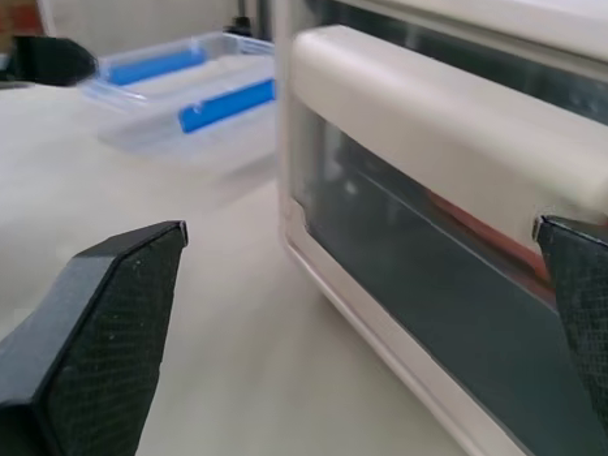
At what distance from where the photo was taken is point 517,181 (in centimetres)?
11.5

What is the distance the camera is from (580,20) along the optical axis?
0.124 meters

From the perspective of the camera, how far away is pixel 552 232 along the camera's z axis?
9.6 centimetres

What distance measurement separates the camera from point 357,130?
167 millimetres

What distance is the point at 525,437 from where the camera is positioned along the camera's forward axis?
181 millimetres

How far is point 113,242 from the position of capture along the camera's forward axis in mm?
87

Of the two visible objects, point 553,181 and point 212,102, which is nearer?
point 553,181

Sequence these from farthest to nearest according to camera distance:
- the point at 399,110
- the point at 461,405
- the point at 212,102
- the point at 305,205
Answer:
the point at 212,102 > the point at 305,205 > the point at 461,405 > the point at 399,110

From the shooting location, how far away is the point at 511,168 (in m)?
0.115

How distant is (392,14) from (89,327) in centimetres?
16.1

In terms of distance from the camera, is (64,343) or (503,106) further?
(503,106)

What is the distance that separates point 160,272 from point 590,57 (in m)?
0.114

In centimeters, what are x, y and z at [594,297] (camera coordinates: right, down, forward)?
(4.6, 1.1, 7.9)

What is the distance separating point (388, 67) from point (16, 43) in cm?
22.8

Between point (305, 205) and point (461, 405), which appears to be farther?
point (305, 205)

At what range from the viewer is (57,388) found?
0.061 metres

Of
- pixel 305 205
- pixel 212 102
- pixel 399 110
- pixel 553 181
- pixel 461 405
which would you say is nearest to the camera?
pixel 553 181

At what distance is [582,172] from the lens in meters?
0.100

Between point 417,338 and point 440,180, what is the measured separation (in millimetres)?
106

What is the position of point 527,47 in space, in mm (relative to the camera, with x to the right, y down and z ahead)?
(63, -51, 138)

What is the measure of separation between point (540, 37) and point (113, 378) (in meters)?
0.132

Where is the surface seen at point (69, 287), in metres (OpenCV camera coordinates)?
(-0.032, 0.008, 0.073)

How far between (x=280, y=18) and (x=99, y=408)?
21.1cm
